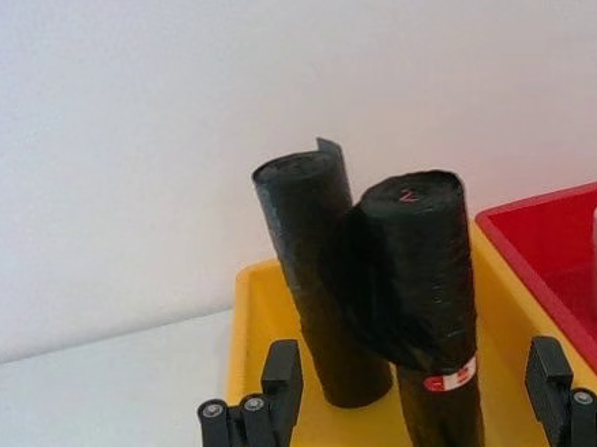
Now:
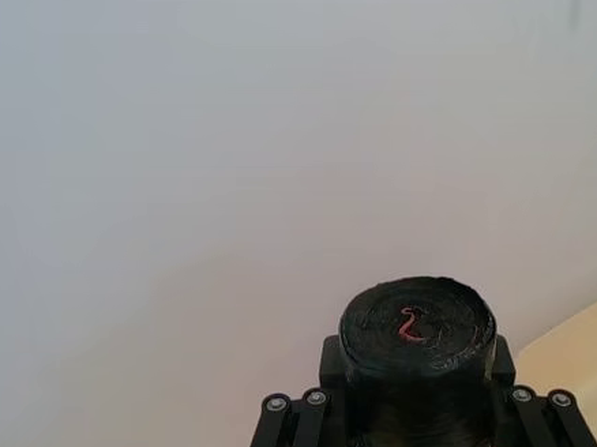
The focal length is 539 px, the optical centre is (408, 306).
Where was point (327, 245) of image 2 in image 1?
[500, 33]
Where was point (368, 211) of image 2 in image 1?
[542, 4]
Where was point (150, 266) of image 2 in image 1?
[355, 24]
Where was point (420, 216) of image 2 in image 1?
[590, 17]
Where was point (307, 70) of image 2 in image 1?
out of view
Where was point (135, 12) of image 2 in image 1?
out of view
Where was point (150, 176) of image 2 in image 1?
out of view
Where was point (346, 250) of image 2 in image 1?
[516, 40]
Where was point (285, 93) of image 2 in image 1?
out of view
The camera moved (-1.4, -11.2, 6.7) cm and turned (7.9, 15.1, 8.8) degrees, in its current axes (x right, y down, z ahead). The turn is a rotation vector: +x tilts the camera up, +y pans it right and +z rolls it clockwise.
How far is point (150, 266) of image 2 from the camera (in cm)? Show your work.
In image 1: (355, 24)
Lens distortion: small
With the camera's turn undone = (355, 24) rotated by (-7.9, -15.1, -8.8) degrees = (174, 119)
Disparity in y = 119 - 266 = -147 px
Pixels from centre = 119 - 306 = -187 px
Depth = (focal length * move down - pixels from centre * move ahead) / disparity = (539 * (-11.2) - (-187) * 6.7) / (-147) = (-6036.8 - (-1252.9)) / (-147) = -4783.9 / (-147) = 32.5 cm
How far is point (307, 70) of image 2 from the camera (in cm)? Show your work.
In image 1: out of view, so can't triangulate
Depth ~ 32.3 cm
